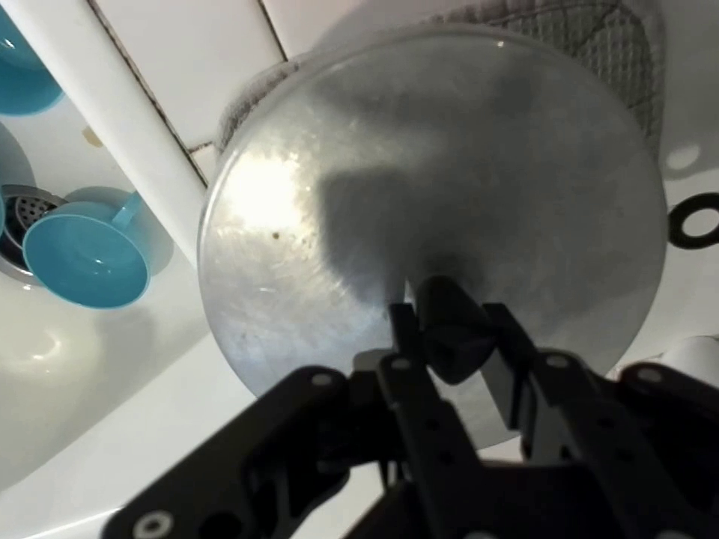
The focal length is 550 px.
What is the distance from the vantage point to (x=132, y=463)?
462 mm

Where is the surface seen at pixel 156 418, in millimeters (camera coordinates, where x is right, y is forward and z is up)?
(-180, 482, -132)

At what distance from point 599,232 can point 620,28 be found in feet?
0.283

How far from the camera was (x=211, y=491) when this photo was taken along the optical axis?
0.285ft

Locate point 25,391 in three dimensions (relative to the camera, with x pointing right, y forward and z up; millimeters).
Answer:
(-342, 557, -125)

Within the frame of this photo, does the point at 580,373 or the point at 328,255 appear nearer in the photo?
the point at 580,373

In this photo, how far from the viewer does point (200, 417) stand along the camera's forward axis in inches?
18.36

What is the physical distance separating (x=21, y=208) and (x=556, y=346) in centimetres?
45.0

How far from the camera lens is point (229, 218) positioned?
162 millimetres

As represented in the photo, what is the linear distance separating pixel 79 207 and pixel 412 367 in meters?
0.391

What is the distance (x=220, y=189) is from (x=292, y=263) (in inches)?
1.22

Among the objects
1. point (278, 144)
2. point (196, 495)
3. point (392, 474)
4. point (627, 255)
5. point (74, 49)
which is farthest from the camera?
point (74, 49)

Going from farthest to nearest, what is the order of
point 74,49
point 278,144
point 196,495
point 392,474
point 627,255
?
point 74,49 > point 627,255 > point 278,144 > point 392,474 > point 196,495

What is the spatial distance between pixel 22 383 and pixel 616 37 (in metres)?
0.603

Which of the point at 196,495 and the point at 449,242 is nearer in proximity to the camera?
the point at 196,495

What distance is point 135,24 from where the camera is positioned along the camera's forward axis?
20.3 cm

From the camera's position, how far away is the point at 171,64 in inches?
8.37

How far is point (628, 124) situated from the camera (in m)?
0.156

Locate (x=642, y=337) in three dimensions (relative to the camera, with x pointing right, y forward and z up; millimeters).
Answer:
(165, 323, -40)

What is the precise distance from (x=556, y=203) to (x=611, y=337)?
0.057 meters

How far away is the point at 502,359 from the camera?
145 millimetres

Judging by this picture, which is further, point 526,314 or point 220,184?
point 526,314

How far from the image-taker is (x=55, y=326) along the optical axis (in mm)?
550
